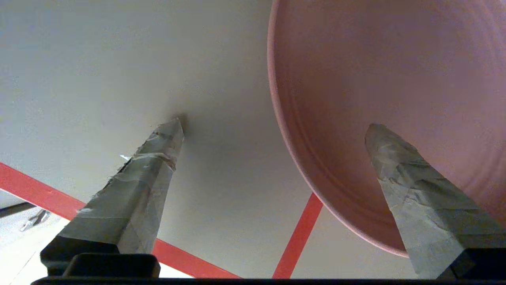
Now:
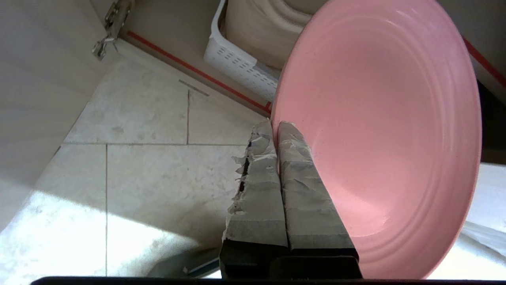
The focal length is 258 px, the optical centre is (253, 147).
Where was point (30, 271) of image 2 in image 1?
out of view
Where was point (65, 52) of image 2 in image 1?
out of view
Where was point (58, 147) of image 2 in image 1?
out of view
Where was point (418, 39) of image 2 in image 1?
out of view
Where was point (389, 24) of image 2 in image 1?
out of view
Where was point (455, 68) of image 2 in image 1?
out of view
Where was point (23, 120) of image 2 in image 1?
out of view
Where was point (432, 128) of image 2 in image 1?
out of view
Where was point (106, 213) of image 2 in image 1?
out of view
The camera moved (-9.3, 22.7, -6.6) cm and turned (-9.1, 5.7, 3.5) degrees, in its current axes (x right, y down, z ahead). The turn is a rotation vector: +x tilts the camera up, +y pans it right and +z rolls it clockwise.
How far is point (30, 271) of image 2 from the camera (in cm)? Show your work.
Same point in image 1: out of view, so can't triangulate
Depth ≈ 54.1 cm
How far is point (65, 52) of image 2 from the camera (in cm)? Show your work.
Same point in image 1: out of view, so can't triangulate
Depth ≈ 31.2 cm
